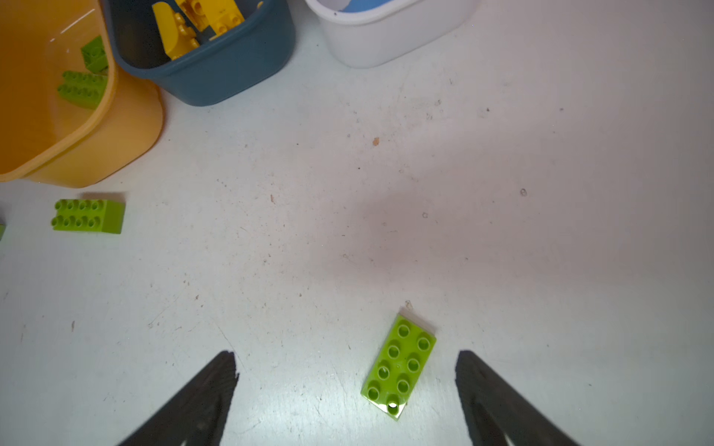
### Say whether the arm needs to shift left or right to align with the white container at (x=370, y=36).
right

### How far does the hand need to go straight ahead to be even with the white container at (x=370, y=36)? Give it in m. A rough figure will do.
about 0.17 m

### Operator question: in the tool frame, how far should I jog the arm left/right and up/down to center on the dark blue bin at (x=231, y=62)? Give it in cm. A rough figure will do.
9 cm to the left; 11 cm up

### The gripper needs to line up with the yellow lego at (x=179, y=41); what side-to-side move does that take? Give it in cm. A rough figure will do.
16 cm to the left

